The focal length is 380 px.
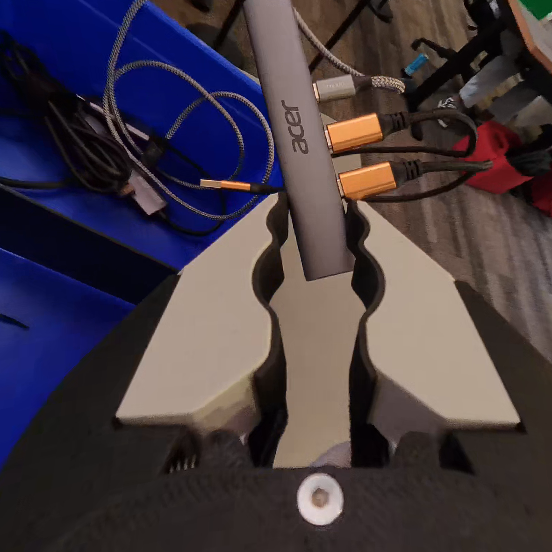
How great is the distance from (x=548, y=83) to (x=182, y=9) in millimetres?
1669

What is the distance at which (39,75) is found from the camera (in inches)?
9.86

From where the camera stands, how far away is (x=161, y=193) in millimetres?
303

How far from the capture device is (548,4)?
1515 millimetres

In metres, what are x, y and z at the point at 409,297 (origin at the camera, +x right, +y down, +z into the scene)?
(0.032, 0.005, 0.086)

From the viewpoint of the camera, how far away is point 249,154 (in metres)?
0.296

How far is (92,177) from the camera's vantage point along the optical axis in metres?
0.266

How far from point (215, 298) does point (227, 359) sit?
18 mm

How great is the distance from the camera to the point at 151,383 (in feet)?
0.241

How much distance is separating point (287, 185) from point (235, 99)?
155 mm

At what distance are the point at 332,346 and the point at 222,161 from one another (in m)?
0.187

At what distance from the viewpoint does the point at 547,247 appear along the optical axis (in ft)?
8.130

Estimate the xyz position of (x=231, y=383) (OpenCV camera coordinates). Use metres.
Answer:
(-0.007, 0.019, 0.071)

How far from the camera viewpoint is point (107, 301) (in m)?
0.262

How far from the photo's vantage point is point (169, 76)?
26.2 cm

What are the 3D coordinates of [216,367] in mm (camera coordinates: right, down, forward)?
(-11, 17, 75)
